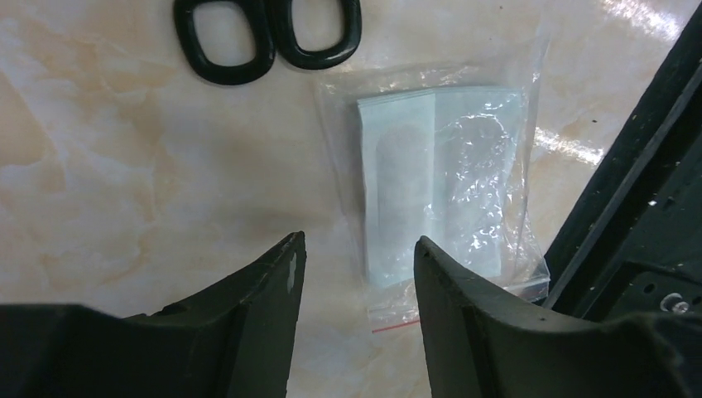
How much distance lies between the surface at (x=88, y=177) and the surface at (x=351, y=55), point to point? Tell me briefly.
Best guess: 11.0 centimetres.
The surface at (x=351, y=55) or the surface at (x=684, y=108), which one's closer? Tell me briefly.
The surface at (x=351, y=55), I think.
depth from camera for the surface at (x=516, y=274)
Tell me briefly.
Approximately 19.4 centimetres.
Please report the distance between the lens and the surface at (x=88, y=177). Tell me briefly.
Its depth is about 13.5 centimetres.
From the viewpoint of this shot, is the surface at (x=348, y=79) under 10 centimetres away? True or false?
False
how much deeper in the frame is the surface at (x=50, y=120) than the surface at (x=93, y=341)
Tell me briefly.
Looks like 8.9 centimetres.
